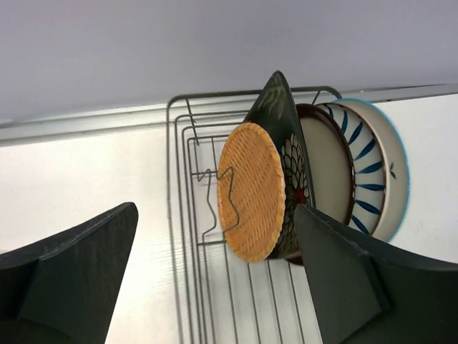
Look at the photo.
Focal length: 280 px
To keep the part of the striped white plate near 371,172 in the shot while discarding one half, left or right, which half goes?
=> left
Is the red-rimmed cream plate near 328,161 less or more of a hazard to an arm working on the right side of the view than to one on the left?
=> more
